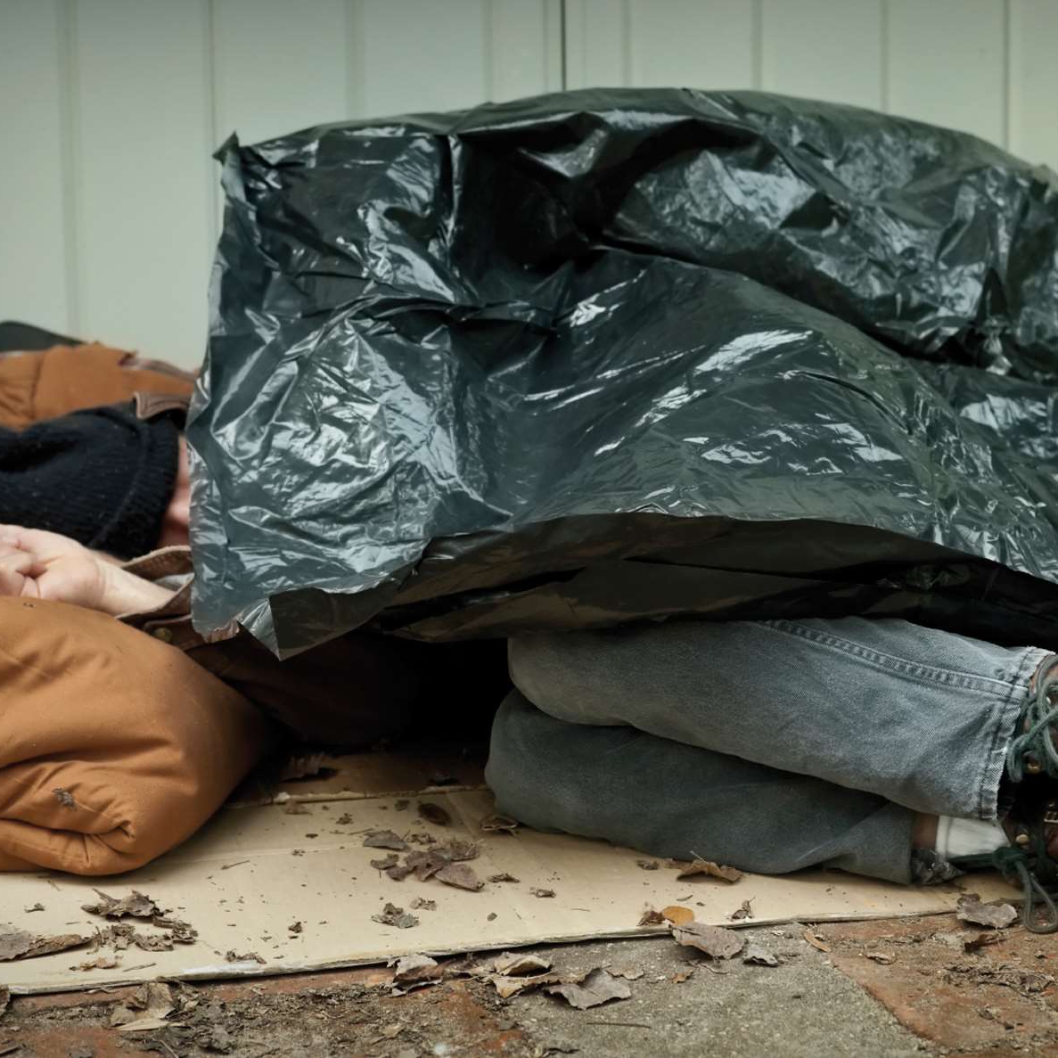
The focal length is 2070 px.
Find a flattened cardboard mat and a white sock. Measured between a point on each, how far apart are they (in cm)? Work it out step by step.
Flattened cardboard mat: pixel (336, 889), depth ≈ 170.4 cm
White sock: pixel (967, 837), depth ≈ 167.4 cm
Gap across the image ≈ 51.4 cm
Depth gap = 170.4 - 167.4 = 3.0 cm
Distance = √(gap across the image² + depth gap²) = √(51.4² + 3.0²) = 51.5 cm
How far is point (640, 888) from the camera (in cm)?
169.4
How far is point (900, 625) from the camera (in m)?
1.664
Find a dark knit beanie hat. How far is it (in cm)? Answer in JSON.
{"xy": [67, 477], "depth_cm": 199.1}
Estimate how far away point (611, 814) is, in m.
1.758
